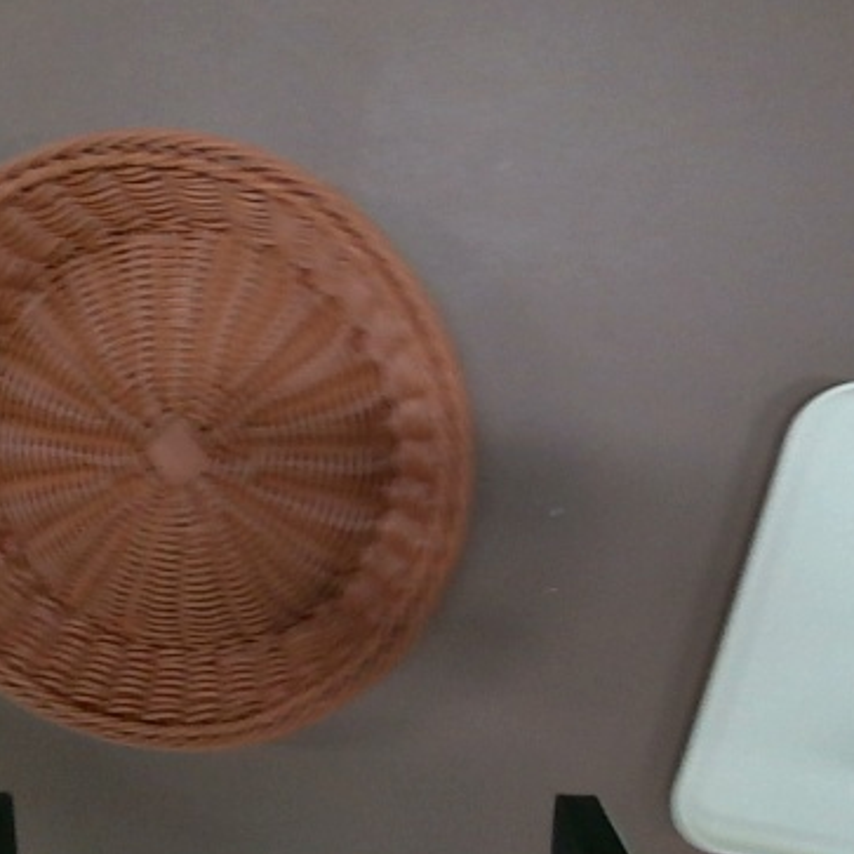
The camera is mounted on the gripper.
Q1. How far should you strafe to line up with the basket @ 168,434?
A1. left by 8.3 centimetres

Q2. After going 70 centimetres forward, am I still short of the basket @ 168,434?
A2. no

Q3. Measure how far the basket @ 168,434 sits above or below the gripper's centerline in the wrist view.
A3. up by 4.3 centimetres

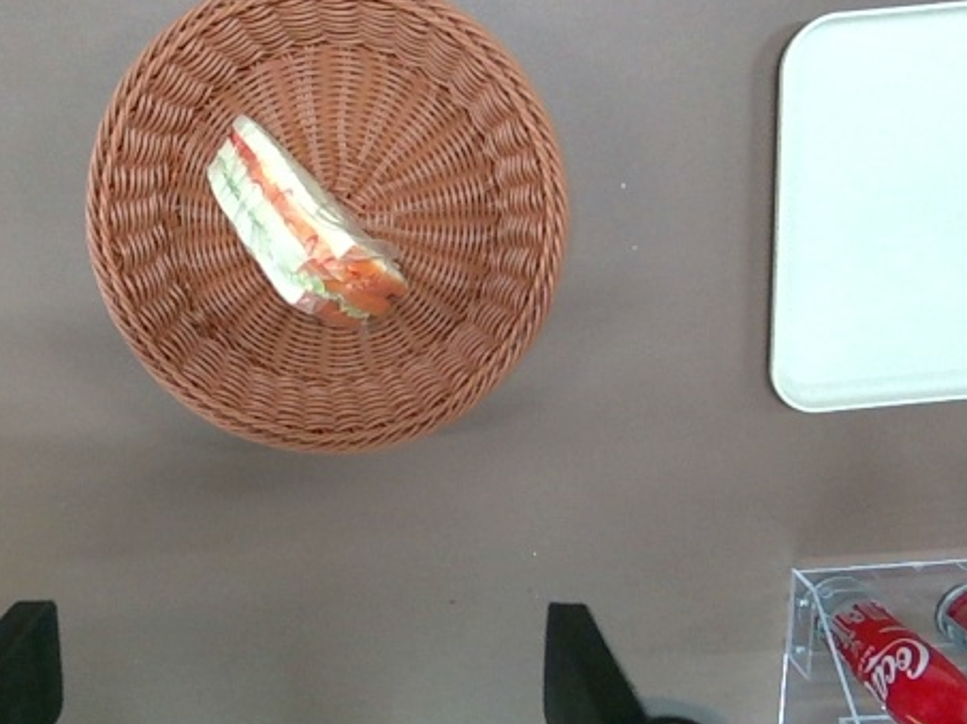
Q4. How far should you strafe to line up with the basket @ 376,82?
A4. right by 1.8 centimetres

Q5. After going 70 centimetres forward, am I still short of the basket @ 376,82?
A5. no

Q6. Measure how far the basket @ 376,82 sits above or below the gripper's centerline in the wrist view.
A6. up by 16.0 centimetres

